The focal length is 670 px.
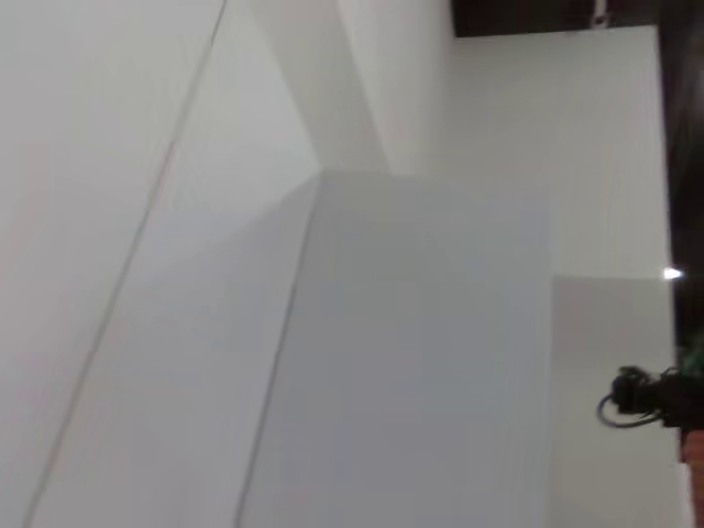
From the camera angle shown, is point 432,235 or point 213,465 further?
point 432,235

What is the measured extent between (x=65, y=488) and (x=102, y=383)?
3.61 inches

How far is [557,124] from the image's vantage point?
102.95 inches

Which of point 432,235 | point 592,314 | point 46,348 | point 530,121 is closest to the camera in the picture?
point 46,348

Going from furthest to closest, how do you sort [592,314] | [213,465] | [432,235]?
1. [592,314]
2. [432,235]
3. [213,465]

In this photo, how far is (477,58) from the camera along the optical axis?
111.34 inches

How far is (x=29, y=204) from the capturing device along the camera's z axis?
509 millimetres

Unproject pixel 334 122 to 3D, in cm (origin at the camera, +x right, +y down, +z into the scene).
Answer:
(-1.9, -27.9, 129.1)

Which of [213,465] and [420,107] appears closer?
[213,465]

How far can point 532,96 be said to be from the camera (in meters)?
2.704

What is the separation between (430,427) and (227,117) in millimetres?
482

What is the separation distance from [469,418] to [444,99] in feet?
6.753

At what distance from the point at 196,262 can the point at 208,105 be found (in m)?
0.185

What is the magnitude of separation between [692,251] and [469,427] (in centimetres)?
495.6

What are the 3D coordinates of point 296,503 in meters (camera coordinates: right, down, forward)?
(-0.061, 0.301, 0.857)

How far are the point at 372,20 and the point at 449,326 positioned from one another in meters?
0.896

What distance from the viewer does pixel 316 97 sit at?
118.2 cm

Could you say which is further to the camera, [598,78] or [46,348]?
[598,78]

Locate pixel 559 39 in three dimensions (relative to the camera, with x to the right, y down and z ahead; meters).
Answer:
(0.905, -0.964, 2.852)

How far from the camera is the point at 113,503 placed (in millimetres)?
615

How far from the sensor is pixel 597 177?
2455 mm

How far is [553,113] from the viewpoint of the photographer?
8.686ft

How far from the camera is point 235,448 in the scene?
33.93 inches
